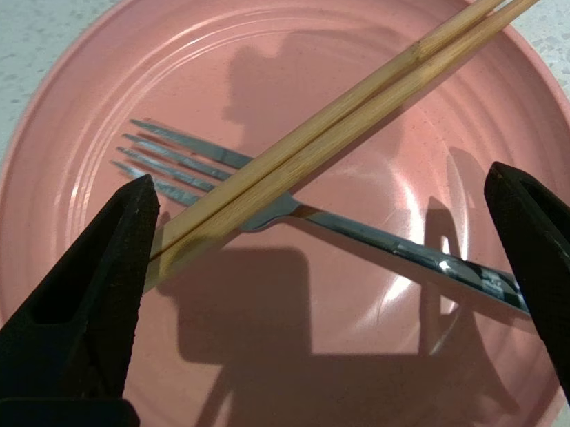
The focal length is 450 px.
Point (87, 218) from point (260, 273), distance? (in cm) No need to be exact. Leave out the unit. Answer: 7
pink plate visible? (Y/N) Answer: Y.
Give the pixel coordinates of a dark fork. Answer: (388, 244)
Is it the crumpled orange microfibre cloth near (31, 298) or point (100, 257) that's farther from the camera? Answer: Not found.
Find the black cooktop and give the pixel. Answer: Not in this picture.
